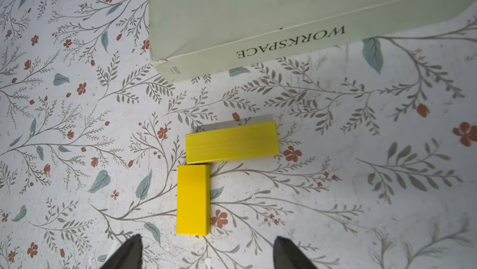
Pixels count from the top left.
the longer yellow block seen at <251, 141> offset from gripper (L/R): 3.7 cm right
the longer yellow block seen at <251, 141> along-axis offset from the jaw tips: 10.1 cm
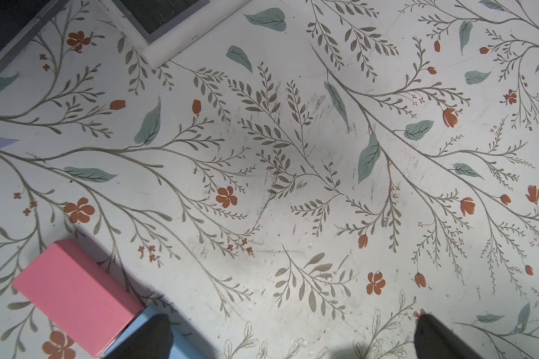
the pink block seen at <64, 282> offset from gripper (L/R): 12.8 cm left
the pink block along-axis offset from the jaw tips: 4.2 cm
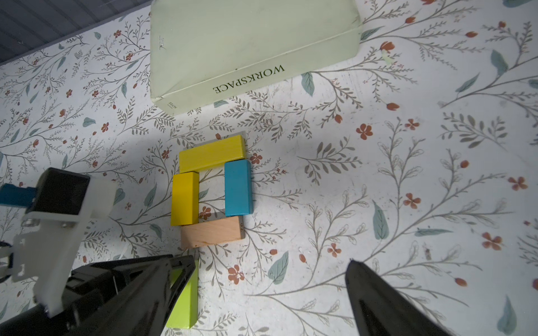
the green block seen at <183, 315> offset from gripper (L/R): 8.2 cm left
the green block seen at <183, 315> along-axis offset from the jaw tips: 4.9 cm
